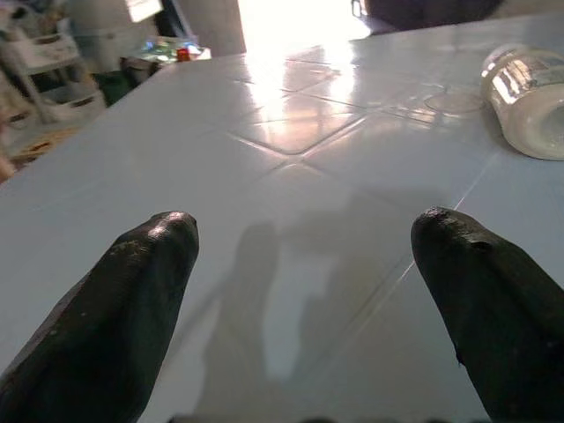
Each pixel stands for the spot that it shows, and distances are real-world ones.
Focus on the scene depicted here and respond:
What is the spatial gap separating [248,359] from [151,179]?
0.598 ft

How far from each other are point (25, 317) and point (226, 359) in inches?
4.14

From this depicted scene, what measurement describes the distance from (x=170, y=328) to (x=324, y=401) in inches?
2.60

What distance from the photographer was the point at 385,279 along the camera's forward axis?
16.1 cm

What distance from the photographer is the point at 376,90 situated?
15.17 inches

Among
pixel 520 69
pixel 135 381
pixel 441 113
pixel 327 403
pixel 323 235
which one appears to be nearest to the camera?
pixel 135 381

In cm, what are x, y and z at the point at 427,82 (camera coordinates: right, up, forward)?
(15.6, 13.9, 38.6)

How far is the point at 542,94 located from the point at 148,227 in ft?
0.78

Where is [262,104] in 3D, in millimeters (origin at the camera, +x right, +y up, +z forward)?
(-24, 117, 395)

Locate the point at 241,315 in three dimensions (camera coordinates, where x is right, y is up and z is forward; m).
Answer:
(-0.019, -0.046, 0.155)

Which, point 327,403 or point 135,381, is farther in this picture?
point 327,403

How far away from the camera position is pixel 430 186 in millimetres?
219

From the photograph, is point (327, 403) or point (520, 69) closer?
point (327, 403)

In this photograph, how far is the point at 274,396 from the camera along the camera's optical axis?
0.12m

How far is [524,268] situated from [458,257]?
1.4 cm

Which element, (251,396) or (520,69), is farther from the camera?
(520,69)

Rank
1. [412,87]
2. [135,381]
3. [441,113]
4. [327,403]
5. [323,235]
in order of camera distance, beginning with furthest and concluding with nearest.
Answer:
1. [412,87]
2. [441,113]
3. [323,235]
4. [327,403]
5. [135,381]

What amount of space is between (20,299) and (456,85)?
1.314 ft

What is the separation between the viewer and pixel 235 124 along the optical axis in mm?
352

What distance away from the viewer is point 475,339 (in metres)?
0.07

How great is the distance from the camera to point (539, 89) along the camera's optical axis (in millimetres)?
214

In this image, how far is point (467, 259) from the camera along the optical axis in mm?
77

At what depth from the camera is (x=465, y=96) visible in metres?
0.34
